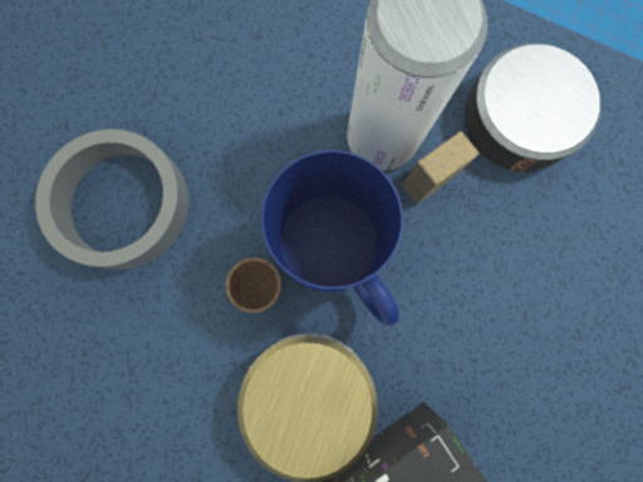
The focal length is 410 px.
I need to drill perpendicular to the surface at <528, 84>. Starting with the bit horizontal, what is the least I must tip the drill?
Roughly 90°.
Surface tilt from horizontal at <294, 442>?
Roughly 0°.
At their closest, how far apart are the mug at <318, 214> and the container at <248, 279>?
Roughly 5 millimetres.
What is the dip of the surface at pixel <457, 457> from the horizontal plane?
Roughly 0°.
